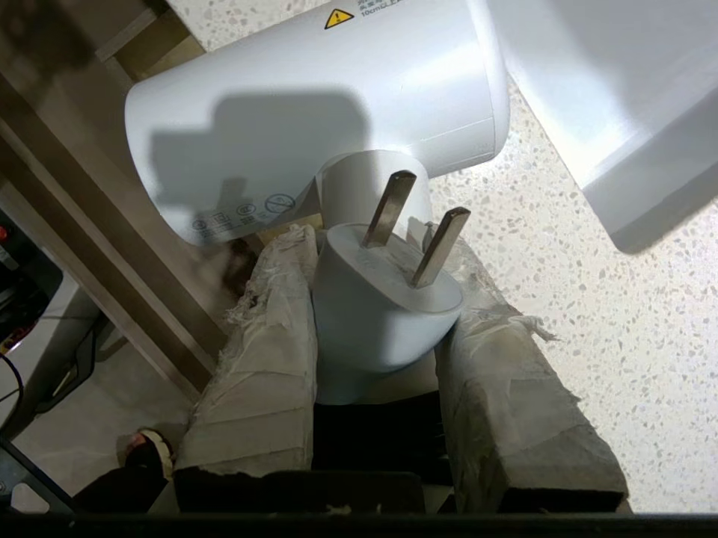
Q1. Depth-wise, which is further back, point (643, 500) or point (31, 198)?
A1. Point (31, 198).

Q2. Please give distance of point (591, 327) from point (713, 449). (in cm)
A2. 13.5 centimeters.

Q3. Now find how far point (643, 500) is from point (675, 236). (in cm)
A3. 18.9 centimeters.

